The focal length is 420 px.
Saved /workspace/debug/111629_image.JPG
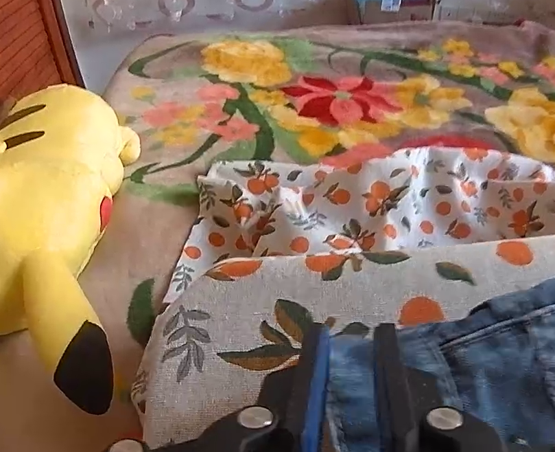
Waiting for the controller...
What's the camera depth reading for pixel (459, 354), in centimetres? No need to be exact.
The distance between the camera and pixel (459, 354) comes out to 13 cm.
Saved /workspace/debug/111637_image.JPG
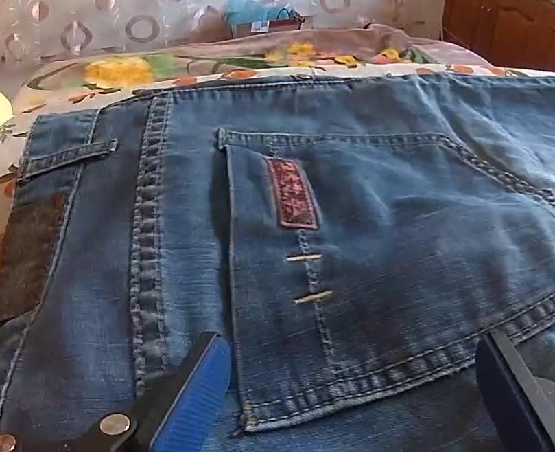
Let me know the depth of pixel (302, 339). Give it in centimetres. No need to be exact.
Pixel (302, 339) sits 14 cm from the camera.
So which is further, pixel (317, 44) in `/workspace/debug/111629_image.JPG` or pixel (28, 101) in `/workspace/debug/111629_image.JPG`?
Depth comparison of pixel (317, 44) in `/workspace/debug/111629_image.JPG` and pixel (28, 101) in `/workspace/debug/111629_image.JPG`: the farther is pixel (317, 44) in `/workspace/debug/111629_image.JPG`.
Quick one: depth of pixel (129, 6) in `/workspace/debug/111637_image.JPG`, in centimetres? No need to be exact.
The photo places pixel (129, 6) in `/workspace/debug/111637_image.JPG` at a depth of 163 cm.
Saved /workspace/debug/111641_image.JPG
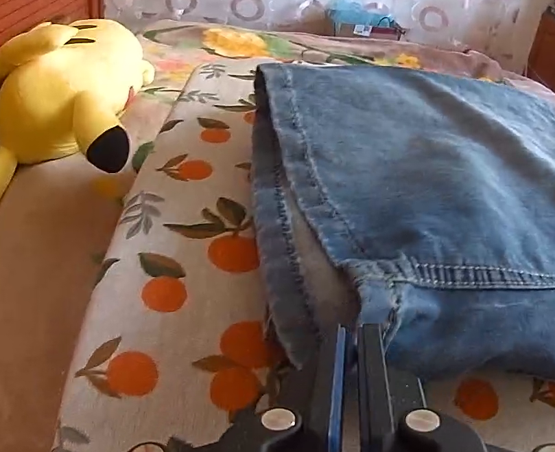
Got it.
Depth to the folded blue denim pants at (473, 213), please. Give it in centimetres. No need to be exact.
The folded blue denim pants at (473, 213) lie at roughly 17 cm from the camera.
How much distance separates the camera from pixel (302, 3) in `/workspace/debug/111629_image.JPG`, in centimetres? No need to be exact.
The distance between the camera and pixel (302, 3) in `/workspace/debug/111629_image.JPG` comes out to 155 cm.
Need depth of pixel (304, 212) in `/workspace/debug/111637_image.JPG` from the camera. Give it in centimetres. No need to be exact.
The camera is separated from pixel (304, 212) in `/workspace/debug/111637_image.JPG` by 18 cm.
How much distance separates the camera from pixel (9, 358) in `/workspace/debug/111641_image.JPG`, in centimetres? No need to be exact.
From the look of it, pixel (9, 358) in `/workspace/debug/111641_image.JPG` is 37 cm from the camera.
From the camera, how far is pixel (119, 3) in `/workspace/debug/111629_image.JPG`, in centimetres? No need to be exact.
Relative to the camera, pixel (119, 3) in `/workspace/debug/111629_image.JPG` sits at a depth of 151 cm.
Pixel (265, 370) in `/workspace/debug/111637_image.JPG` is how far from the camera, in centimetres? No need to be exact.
Looking through the camera, pixel (265, 370) in `/workspace/debug/111637_image.JPG` is about 13 cm away.
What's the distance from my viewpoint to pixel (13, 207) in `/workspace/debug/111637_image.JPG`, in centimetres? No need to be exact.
The distance between the lens and pixel (13, 207) in `/workspace/debug/111637_image.JPG` is 18 cm.
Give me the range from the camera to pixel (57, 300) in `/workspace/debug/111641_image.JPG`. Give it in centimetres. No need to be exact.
Pixel (57, 300) in `/workspace/debug/111641_image.JPG` lies at roughly 42 cm from the camera.
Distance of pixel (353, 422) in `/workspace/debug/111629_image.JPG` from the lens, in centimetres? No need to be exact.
Pixel (353, 422) in `/workspace/debug/111629_image.JPG` lies at roughly 12 cm from the camera.
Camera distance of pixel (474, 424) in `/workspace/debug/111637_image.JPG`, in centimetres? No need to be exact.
The depth at pixel (474, 424) in `/workspace/debug/111637_image.JPG` is 11 cm.
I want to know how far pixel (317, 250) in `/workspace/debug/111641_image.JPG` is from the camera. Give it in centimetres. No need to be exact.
Pixel (317, 250) in `/workspace/debug/111641_image.JPG` has a depth from the camera of 16 cm.
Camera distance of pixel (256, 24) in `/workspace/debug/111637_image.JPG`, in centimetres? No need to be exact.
Pixel (256, 24) in `/workspace/debug/111637_image.JPG` has a depth from the camera of 166 cm.
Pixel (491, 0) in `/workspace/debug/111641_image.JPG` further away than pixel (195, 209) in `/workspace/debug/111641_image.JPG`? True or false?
true
